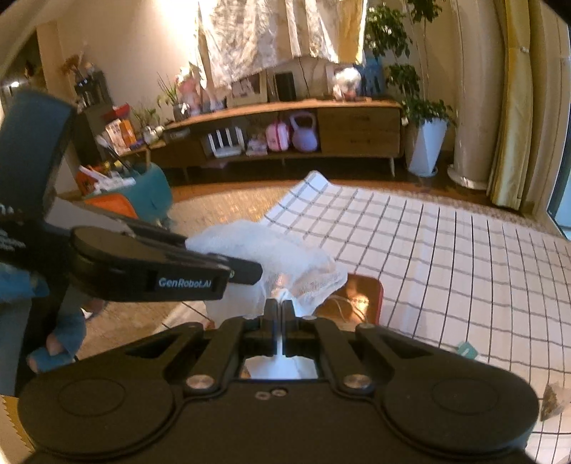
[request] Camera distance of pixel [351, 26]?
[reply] 1.195 m
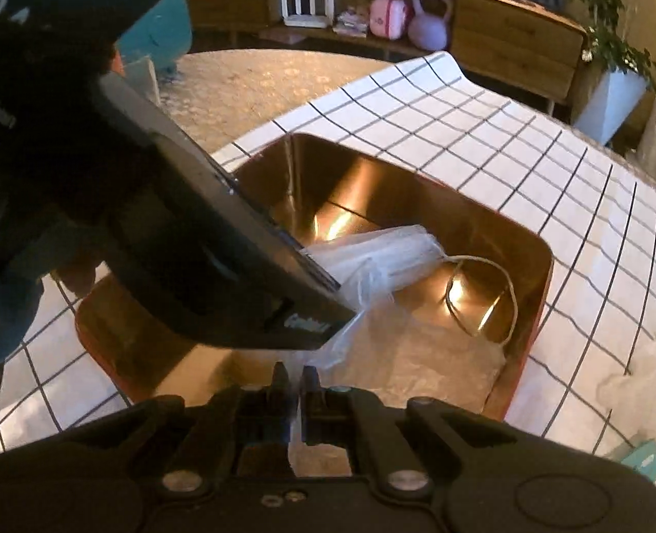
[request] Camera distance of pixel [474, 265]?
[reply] 0.232 m
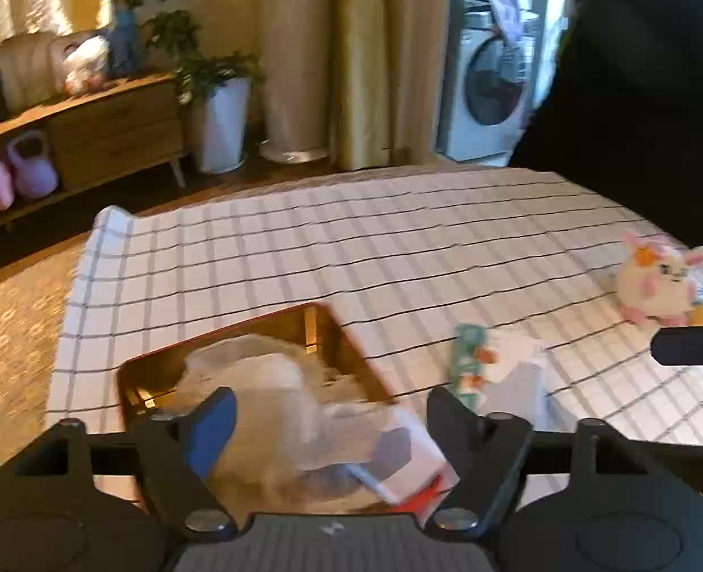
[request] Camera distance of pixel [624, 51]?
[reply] 0.638 m
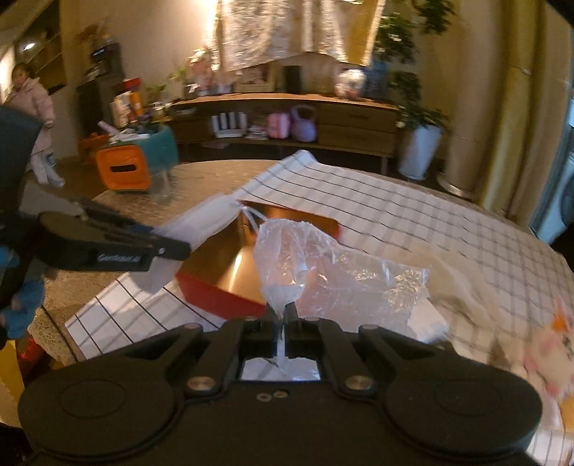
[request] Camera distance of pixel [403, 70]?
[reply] 1.356 m
